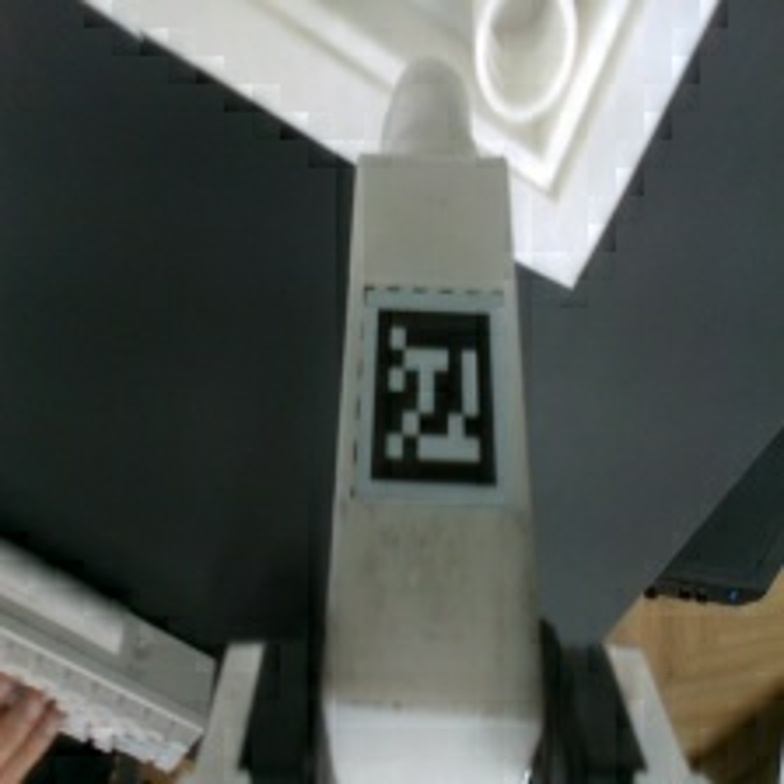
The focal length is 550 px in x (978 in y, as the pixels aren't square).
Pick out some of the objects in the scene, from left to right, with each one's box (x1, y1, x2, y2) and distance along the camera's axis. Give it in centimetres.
white keyboard: [0, 542, 214, 770], 38.5 cm
white plastic tray: [84, 0, 718, 287], 18.7 cm
black electronic device: [648, 430, 784, 606], 76.2 cm

